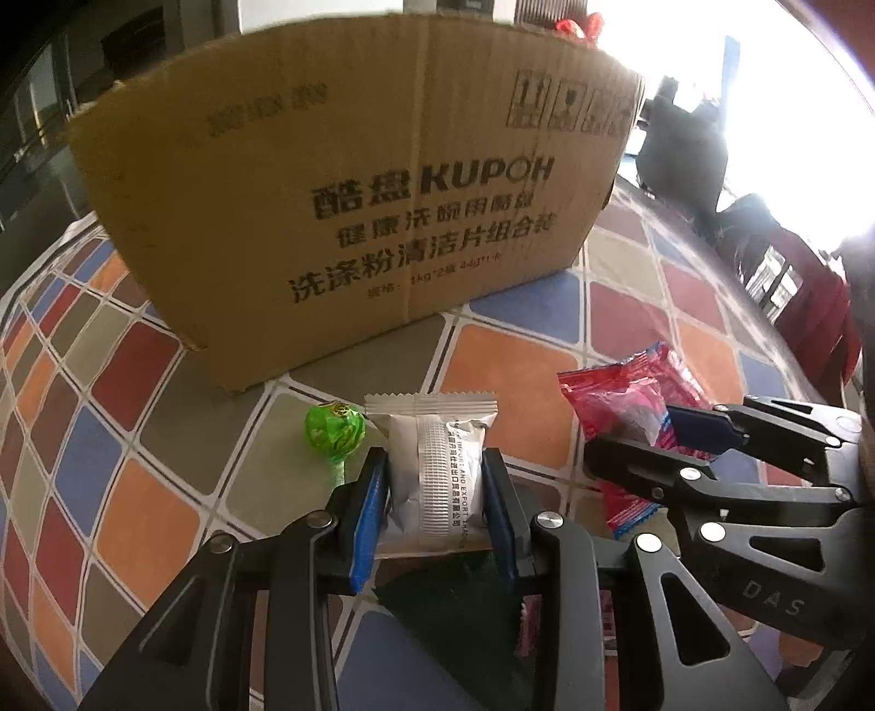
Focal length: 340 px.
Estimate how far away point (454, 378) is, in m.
0.17
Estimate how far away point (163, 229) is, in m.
0.07
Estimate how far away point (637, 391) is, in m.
0.12
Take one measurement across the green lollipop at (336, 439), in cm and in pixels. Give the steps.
Real span ≈ 2.3 cm
Endpoints: (316, 451), (366, 424)
Apparent span = √((366 − 316)² + (451 − 424)²) = 57 px
